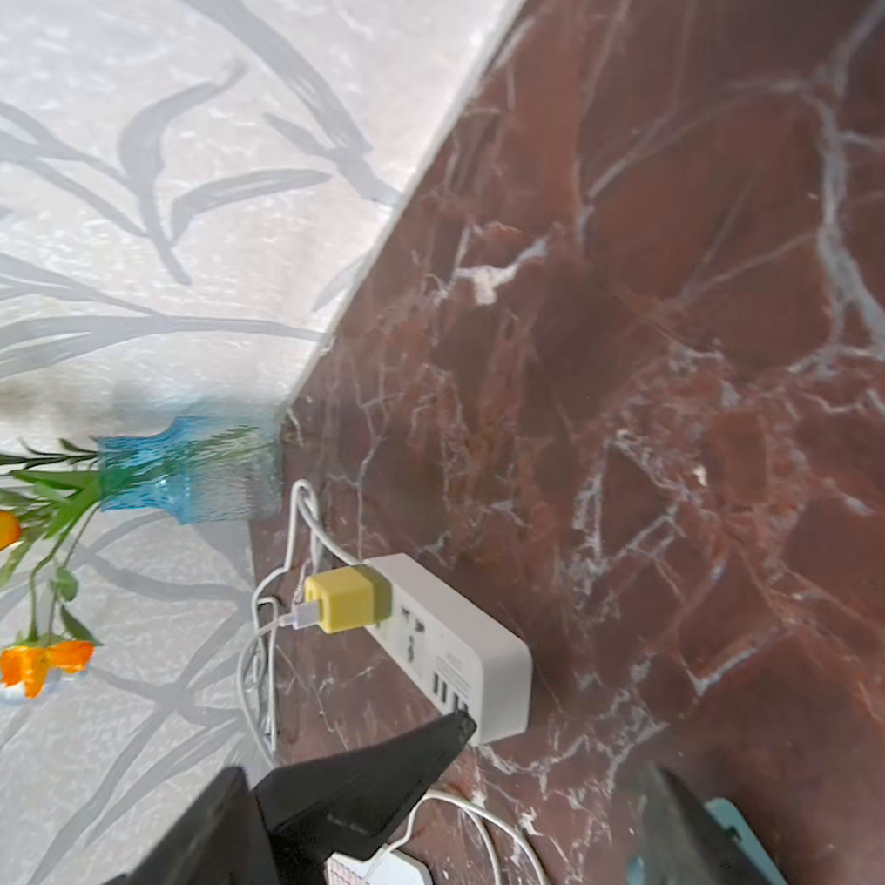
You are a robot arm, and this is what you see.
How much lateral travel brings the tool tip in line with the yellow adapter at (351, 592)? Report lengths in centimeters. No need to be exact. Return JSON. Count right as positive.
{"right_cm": -6}
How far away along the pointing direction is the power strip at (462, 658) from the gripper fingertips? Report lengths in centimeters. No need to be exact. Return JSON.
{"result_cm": 18}
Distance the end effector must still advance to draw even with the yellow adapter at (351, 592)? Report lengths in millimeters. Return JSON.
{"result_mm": 233}
